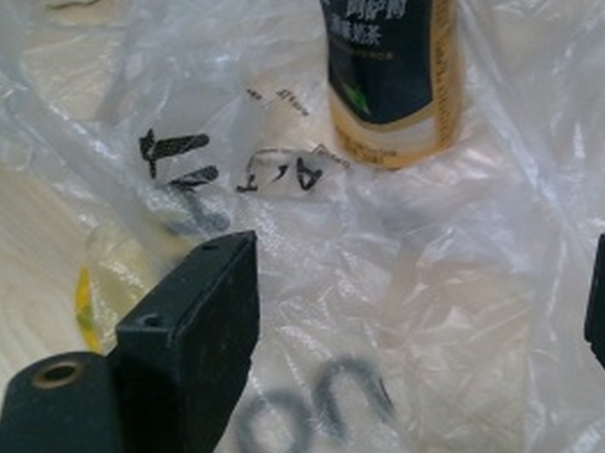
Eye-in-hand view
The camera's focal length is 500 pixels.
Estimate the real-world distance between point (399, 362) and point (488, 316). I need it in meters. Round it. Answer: Just about 0.04 m.
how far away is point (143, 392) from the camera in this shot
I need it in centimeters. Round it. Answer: 7 cm, roughly.
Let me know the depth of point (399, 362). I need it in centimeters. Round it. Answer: That's 17 cm.
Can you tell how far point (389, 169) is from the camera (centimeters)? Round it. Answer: It's roughly 22 cm from the lens.
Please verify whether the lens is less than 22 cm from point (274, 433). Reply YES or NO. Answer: YES
